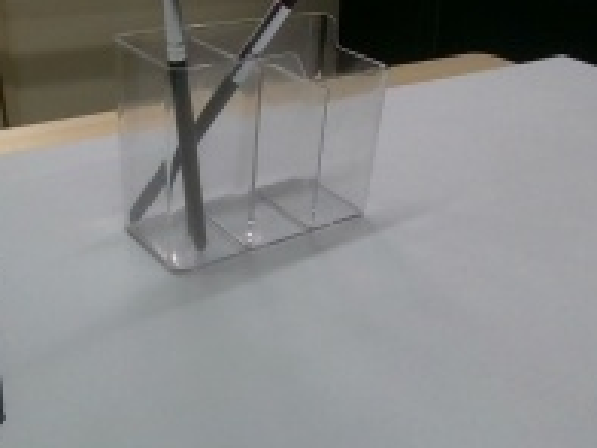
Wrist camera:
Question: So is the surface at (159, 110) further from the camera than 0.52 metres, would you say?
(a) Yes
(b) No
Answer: b

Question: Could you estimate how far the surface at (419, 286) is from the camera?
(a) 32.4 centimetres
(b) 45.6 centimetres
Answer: a

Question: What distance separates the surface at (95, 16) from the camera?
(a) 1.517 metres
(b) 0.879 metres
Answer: a

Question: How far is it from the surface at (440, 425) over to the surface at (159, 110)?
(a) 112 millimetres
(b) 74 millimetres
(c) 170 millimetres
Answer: c

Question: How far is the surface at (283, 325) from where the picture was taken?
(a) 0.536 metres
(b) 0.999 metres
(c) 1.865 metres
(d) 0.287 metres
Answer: d

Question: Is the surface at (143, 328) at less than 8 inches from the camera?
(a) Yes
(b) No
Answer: b

